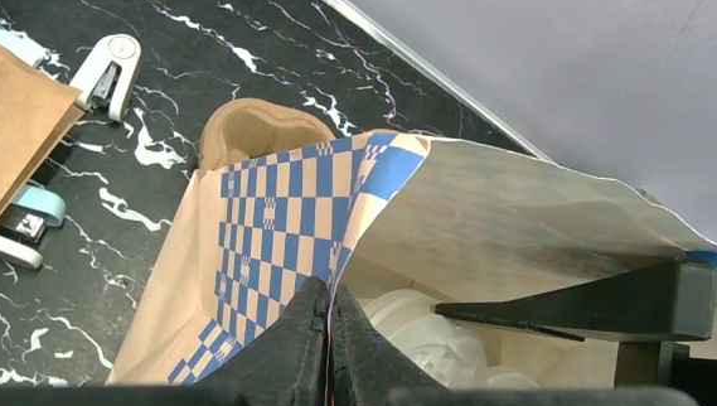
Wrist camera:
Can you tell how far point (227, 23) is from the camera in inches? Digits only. 19.5
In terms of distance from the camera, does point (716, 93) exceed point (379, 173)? yes
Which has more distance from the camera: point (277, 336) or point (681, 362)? point (681, 362)
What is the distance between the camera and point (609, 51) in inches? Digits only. 20.2
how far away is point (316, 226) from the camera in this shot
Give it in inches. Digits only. 6.2
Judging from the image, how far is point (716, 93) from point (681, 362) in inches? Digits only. 15.6
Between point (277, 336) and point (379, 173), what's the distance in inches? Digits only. 2.0
